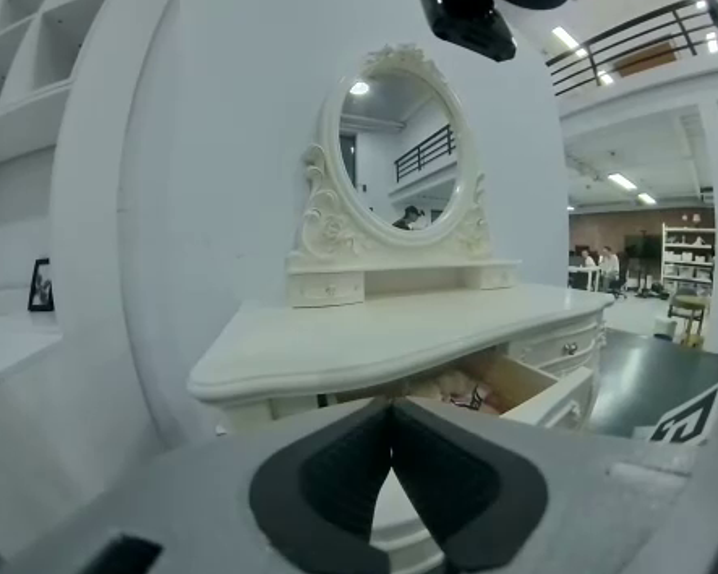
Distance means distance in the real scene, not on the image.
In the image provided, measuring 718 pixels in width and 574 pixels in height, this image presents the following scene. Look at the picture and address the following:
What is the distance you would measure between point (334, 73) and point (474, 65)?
64.7 centimetres

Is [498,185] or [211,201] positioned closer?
[211,201]

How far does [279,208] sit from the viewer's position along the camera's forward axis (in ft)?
2.110

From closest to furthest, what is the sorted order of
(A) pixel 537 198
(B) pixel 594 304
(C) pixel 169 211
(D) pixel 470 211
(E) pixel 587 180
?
(B) pixel 594 304 → (C) pixel 169 211 → (D) pixel 470 211 → (A) pixel 537 198 → (E) pixel 587 180

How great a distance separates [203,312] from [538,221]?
1376 mm

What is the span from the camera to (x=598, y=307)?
463 mm

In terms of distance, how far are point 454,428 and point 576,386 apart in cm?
27.2

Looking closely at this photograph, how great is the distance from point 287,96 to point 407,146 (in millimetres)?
405

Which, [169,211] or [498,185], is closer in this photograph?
[169,211]

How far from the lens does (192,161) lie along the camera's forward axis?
557 millimetres

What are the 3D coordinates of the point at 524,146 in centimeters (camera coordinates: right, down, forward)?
(75.8, -66.2, 88.9)

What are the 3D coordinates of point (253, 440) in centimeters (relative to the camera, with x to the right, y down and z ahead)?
(-3.7, 5.2, 7.4)

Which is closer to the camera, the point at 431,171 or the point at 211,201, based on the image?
the point at 211,201

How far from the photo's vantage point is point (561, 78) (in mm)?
2236

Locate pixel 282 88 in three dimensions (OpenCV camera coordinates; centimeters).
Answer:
(-23.7, -57.4, 58.7)

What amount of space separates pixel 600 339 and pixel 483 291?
393mm

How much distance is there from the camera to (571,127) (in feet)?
7.701

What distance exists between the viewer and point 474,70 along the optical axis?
75.5 centimetres

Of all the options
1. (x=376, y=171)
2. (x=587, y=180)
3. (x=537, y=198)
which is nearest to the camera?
(x=376, y=171)

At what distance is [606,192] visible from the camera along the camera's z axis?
3402 millimetres

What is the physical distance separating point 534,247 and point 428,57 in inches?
36.11

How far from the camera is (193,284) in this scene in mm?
605

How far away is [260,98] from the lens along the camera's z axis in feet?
1.892
